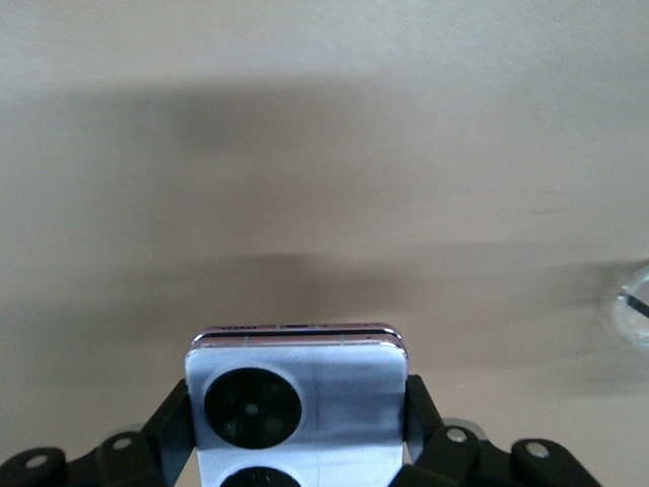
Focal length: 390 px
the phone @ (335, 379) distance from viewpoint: 125 mm
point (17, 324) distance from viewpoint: 243 mm
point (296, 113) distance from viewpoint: 193 mm
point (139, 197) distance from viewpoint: 211 mm
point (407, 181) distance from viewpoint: 207 mm
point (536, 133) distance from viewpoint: 196 mm
